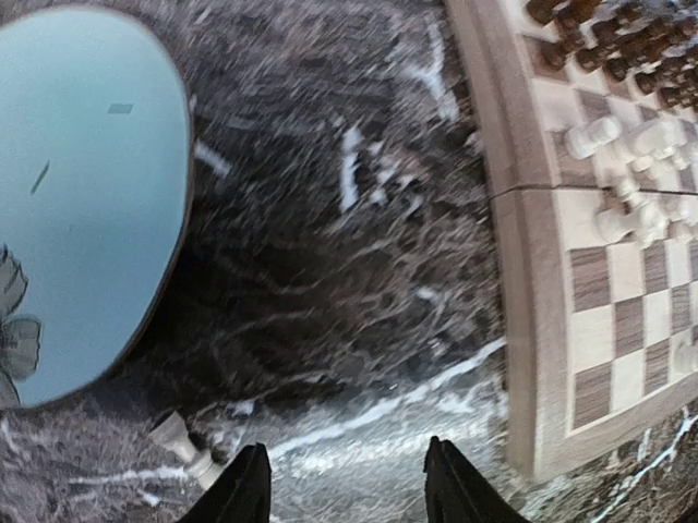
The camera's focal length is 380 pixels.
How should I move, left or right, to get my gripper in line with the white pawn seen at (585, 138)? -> Right for the white pawn seen at (585, 138).
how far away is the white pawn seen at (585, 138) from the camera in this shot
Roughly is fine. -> Close to 15 centimetres.
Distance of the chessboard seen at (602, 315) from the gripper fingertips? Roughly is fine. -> Estimated at 14 centimetres.
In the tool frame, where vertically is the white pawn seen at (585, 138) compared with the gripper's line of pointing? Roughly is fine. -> 8 centimetres up relative to the gripper axis.
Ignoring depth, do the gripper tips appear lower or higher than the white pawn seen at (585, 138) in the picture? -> The gripper tips are lower in the picture.
